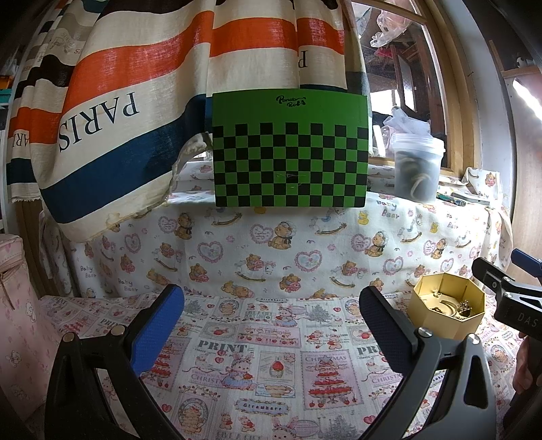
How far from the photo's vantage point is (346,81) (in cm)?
22.7

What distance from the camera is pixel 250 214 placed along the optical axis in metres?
0.253

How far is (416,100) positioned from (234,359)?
3.856ft

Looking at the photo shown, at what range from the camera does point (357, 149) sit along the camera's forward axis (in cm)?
20.1

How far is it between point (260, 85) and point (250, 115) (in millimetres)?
137

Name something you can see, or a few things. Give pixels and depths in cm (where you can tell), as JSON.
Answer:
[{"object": "striped curtain", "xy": [136, 102], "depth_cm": 19.4}, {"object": "box", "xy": [444, 320]}]

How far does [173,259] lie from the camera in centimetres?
27.9

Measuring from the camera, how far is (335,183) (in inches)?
8.50

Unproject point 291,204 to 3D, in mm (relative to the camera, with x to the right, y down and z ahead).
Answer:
(24, -24, 227)

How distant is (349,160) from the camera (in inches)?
8.12

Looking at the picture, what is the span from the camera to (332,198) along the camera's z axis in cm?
22.2

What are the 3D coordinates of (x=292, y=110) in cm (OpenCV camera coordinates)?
(2.4, -11.9, 19.1)

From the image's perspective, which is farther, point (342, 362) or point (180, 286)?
point (180, 286)

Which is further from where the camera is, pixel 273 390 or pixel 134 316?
pixel 134 316

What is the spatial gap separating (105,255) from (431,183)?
550mm

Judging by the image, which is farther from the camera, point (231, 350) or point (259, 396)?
point (231, 350)

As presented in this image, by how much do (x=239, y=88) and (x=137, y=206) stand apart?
9.35 inches

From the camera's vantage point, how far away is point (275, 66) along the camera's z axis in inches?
10.32
